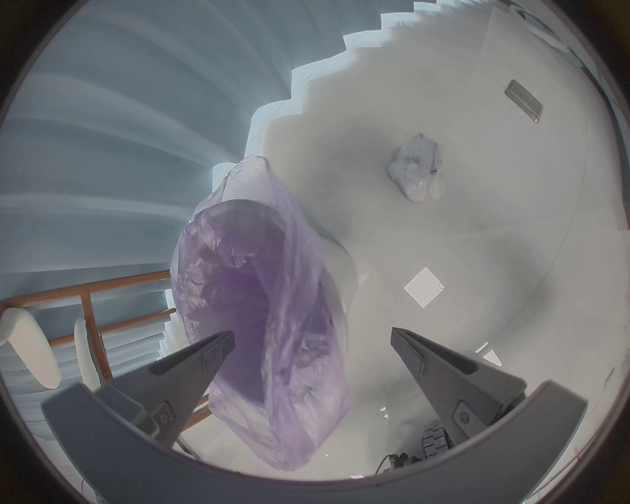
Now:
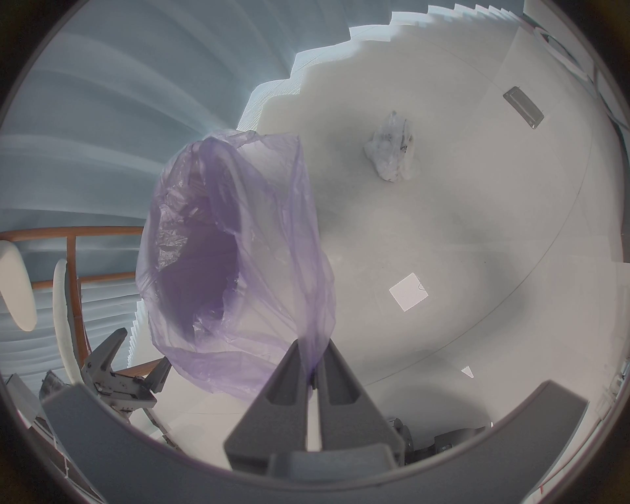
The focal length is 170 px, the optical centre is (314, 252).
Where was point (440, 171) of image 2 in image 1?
[463, 184]
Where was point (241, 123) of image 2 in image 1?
[248, 151]
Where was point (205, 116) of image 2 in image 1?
[208, 149]
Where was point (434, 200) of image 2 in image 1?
[461, 215]
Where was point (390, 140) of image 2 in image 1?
[419, 163]
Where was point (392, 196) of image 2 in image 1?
[421, 216]
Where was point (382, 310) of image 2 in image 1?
[423, 327]
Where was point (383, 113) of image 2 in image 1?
[398, 128]
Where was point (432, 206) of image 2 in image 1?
[459, 221]
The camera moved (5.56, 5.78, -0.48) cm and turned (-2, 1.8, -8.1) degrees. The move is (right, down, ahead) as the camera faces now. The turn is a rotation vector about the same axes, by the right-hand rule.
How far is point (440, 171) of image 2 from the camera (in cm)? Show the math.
Same point in image 1: (463, 184)
Lens distortion: too large to triangulate
Estimated depth ~ 26.7 cm
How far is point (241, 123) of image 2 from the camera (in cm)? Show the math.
Same point in image 1: (248, 151)
Lens distortion: too large to triangulate
Estimated depth ~ 41.7 cm
